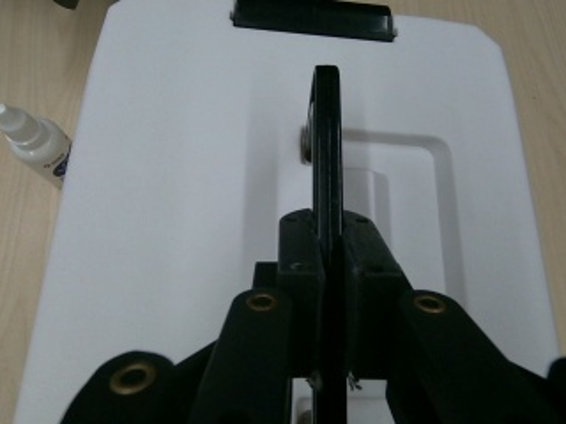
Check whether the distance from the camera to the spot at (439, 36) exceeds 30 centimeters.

No.

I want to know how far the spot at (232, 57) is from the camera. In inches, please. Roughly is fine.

6 inches.

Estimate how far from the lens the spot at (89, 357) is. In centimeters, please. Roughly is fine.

12 centimeters.

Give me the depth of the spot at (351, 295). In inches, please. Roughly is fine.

3 inches.

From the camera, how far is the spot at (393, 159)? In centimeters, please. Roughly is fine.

15 centimeters.

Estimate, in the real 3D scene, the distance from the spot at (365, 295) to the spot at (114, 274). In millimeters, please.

87 millimeters.

